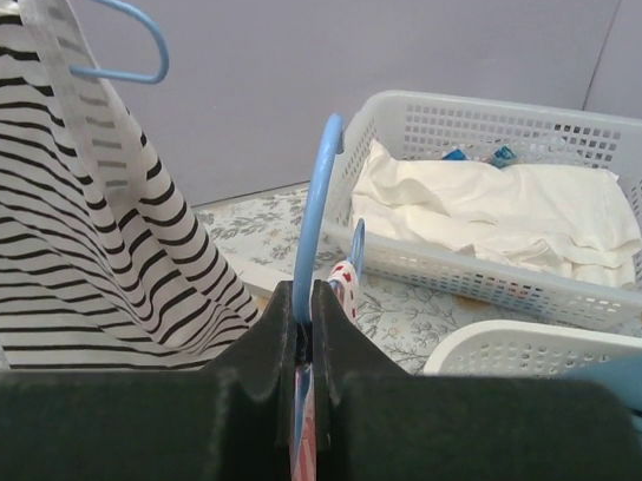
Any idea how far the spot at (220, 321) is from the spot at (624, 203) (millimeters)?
443 millimeters
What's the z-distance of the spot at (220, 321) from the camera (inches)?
14.2 inches
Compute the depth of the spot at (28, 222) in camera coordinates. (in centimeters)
35.4 centimeters
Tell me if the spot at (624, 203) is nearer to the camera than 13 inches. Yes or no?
no
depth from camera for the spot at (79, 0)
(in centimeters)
46.0 centimeters
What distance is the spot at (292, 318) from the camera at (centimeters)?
10.9 centimeters
